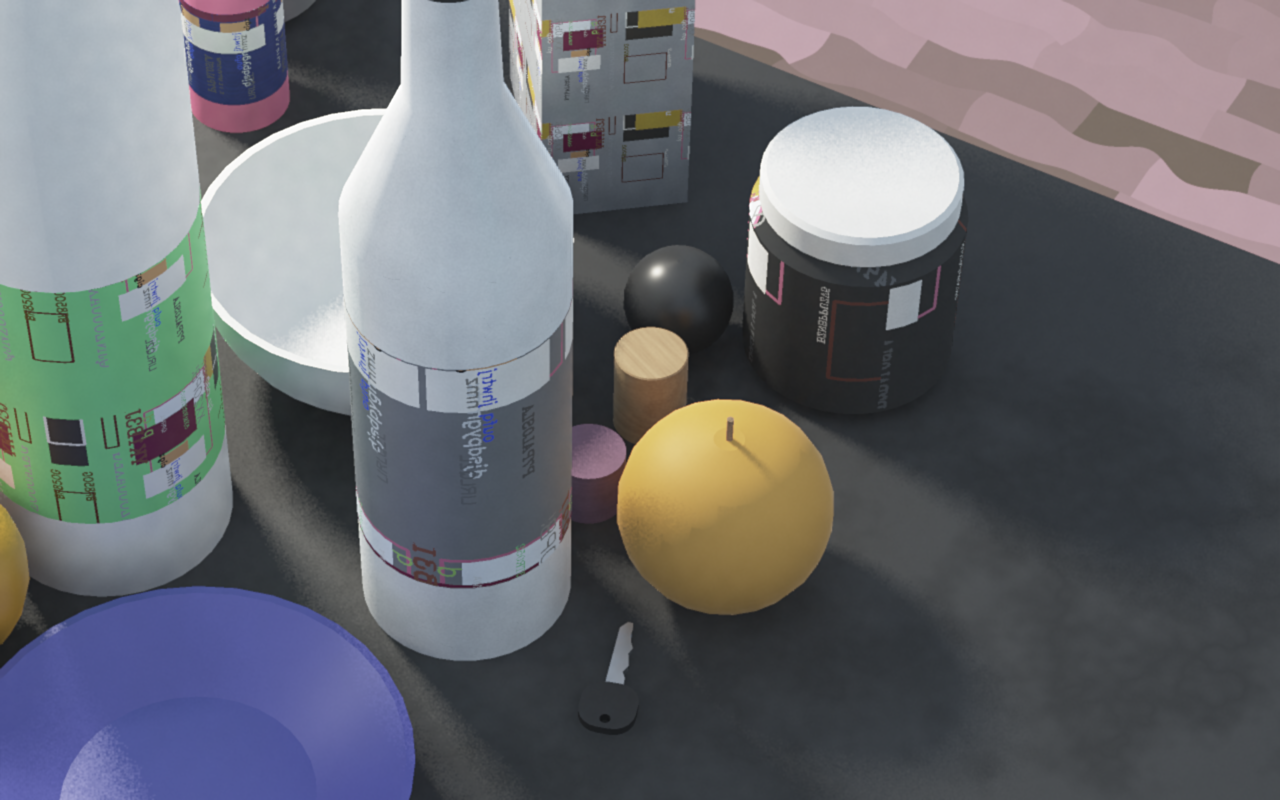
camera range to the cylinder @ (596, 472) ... 1189 mm
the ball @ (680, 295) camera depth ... 1235 mm
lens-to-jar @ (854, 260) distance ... 1183 mm
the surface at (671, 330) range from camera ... 1238 mm
